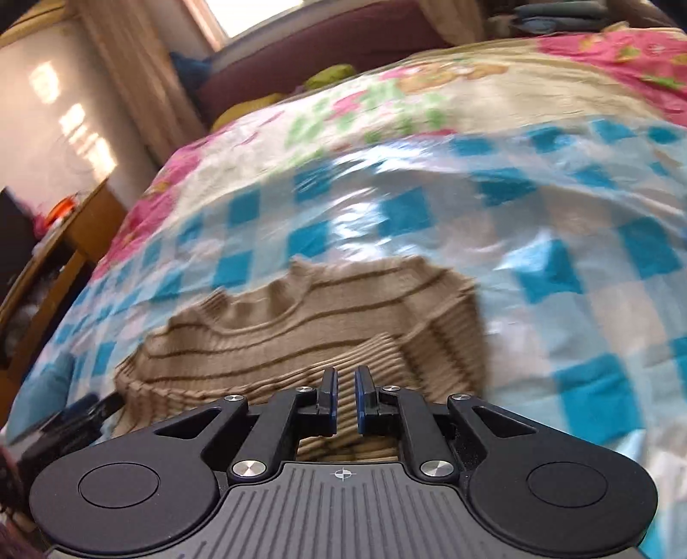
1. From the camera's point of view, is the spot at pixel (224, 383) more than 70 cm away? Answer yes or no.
No.
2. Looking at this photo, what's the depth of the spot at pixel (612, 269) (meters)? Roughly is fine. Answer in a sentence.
The distance from the camera to the spot at pixel (612, 269) is 0.19 m.
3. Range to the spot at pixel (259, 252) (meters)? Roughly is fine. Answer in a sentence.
The estimated depth of the spot at pixel (259, 252) from the camera is 0.39 m.
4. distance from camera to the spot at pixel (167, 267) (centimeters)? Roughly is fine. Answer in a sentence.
Seen from the camera, the spot at pixel (167, 267) lies at a depth of 45 cm.
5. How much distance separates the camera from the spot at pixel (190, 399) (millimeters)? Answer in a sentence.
From the viewpoint of this photo, the spot at pixel (190, 399) is 250 mm away.
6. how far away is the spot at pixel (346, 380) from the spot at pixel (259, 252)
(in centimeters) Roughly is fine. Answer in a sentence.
A straight line from the spot at pixel (259, 252) to the spot at pixel (346, 380) would be 24 cm long.
